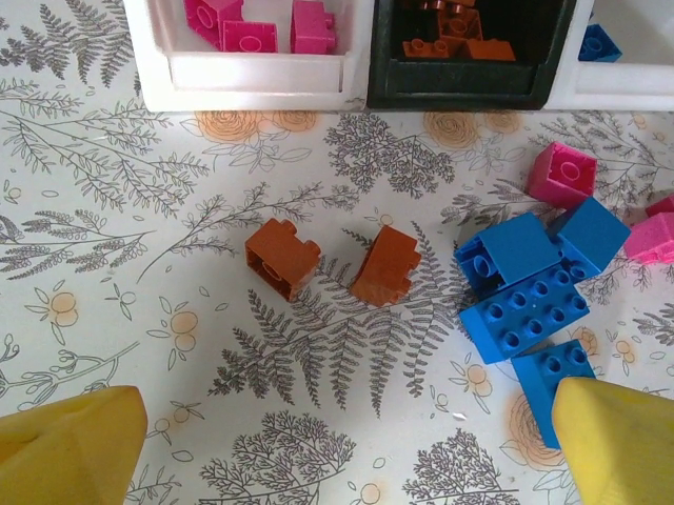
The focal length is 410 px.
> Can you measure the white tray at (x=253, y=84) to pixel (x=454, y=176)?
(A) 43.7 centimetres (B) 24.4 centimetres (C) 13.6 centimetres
C
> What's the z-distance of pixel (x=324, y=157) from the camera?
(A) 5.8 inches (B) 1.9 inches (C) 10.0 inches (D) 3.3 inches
C
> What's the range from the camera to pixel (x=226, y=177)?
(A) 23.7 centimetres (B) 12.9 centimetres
A
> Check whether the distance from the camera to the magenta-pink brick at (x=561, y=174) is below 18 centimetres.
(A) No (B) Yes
A
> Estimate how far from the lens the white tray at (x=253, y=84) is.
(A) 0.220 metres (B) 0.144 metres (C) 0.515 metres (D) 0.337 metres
A
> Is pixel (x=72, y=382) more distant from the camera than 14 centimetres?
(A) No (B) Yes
B
